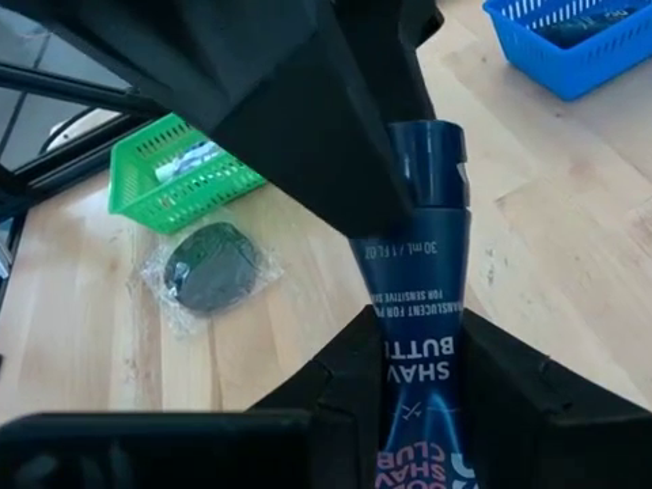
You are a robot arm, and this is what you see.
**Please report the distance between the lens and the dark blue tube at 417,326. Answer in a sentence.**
The distance between the camera and the dark blue tube at 417,326 comes out to 8.4 centimetres.

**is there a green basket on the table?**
Yes, there's a green basket on the table.

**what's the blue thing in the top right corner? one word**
basket

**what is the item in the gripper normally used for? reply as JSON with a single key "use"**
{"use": "shaving"}

